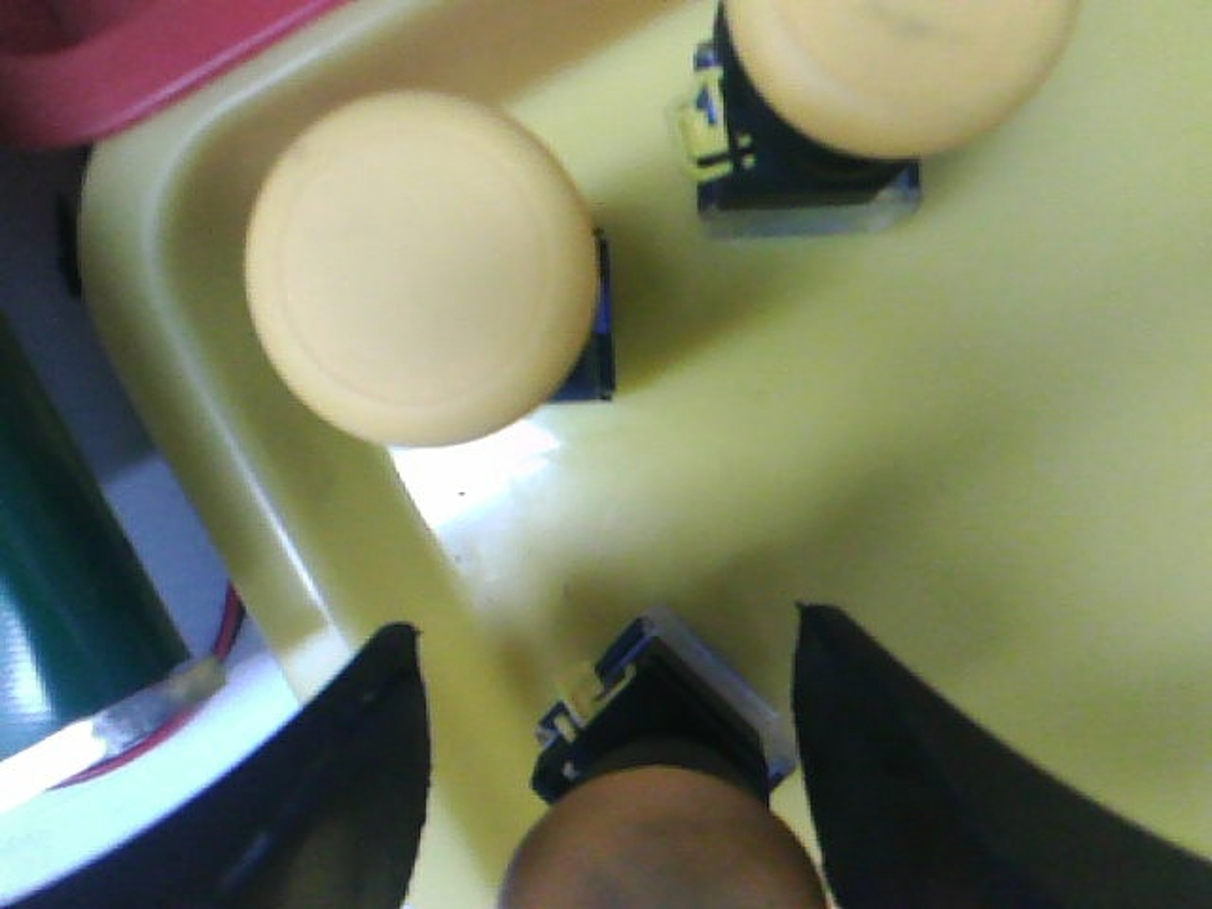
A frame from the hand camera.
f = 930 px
### When the yellow tray @ (x=936, y=425) is dragged toward the photo's centre, which side of it leads, left or right?
left

### Which half of the picture (right or left) would you mask so that the part of the yellow tray @ (x=936, y=425) disappears?
right

